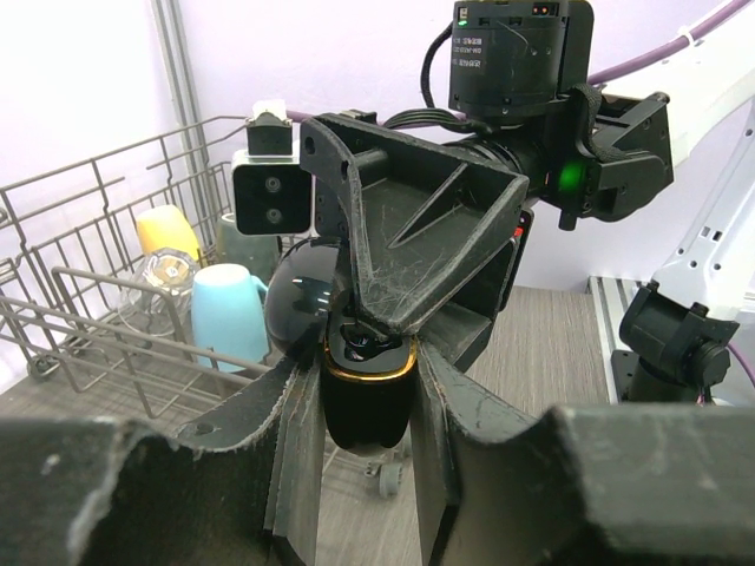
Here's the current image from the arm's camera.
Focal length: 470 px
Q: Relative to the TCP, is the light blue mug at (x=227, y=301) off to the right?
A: No.
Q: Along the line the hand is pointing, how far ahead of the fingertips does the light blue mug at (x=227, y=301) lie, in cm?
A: 22.1 centimeters.
